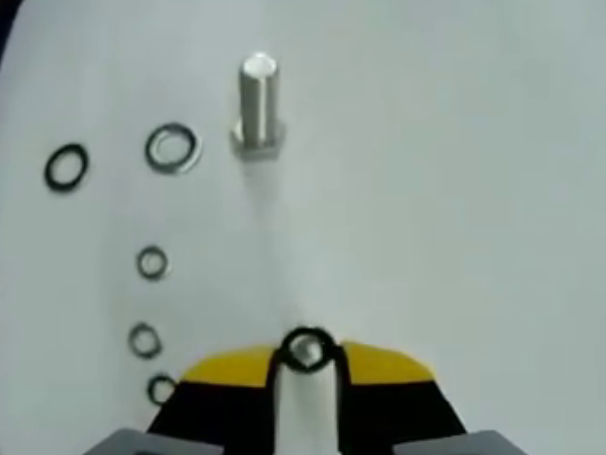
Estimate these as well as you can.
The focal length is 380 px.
> In this picture, how far from the camera is the spot at pixel (352,81)?
1. 413 mm 2. 680 mm 3. 251 mm
3. 251 mm
> Can you tell how far the spot at pixel (580,384) is from the camera?
1. 128 mm 2. 86 mm 3. 192 mm 4. 57 mm
3. 192 mm
> Not the pixel distance, the real one: how far is the spot at pixel (580,384) from the spot at pixel (352,81)?
1. 272 mm 2. 153 mm
1. 272 mm
> Which one's further back, the spot at pixel (364,90) or the spot at pixel (473,295)?
1. the spot at pixel (473,295) 2. the spot at pixel (364,90)
2. the spot at pixel (364,90)
> Depth to the spot at pixel (546,218), please.
1. 230 mm 2. 101 mm 3. 152 mm
1. 230 mm
> What's the distance between the spot at pixel (364,90) and the spot at pixel (426,288)?
1. 140 mm 2. 76 mm 3. 256 mm
1. 140 mm
> please estimate depth for the spot at pixel (448,188)
1. 229 mm 2. 159 mm
1. 229 mm
